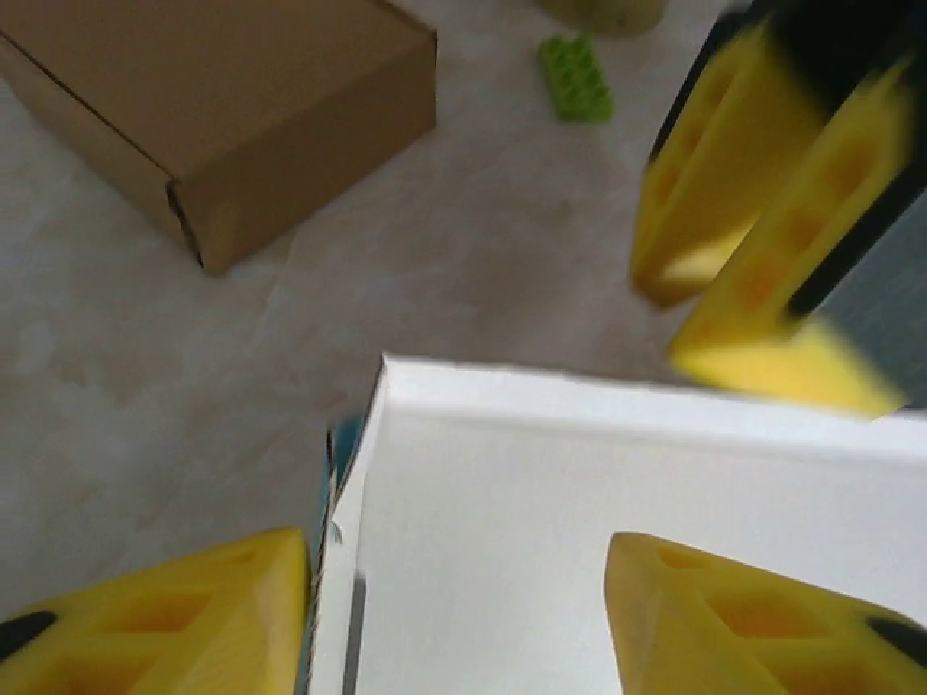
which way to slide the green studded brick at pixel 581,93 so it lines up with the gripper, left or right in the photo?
left
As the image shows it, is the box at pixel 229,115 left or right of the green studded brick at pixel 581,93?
left
